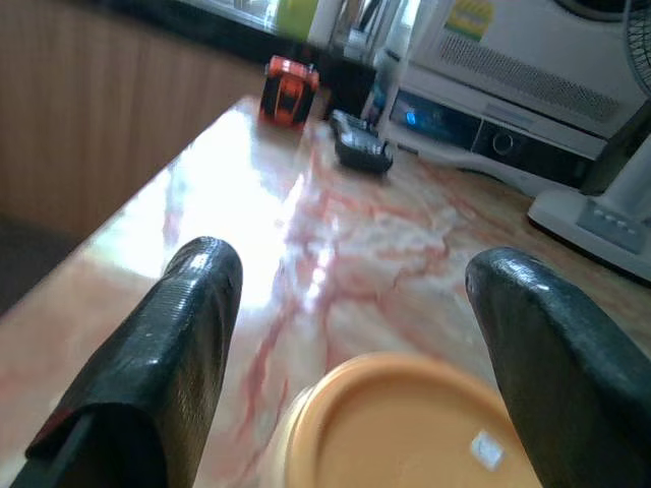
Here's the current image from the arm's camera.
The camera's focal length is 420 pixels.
The z-distance from the camera to the bowl located at <406, 426> is 17 centimetres.
The z-distance from the camera to pixel <368, 321> is 30 centimetres.
The z-distance from the camera to pixel <27, 65> is 95 centimetres.
The z-distance from the camera to pixel <170, 222> is 32 centimetres.
The z-distance from the camera to pixel <590, 141> is 84 centimetres.
The z-distance from the camera to pixel <96, 157> is 106 centimetres.
Measured in 3D, the distance from pixel <368, 321> to the bowl located at <406, 426> is 13 centimetres.
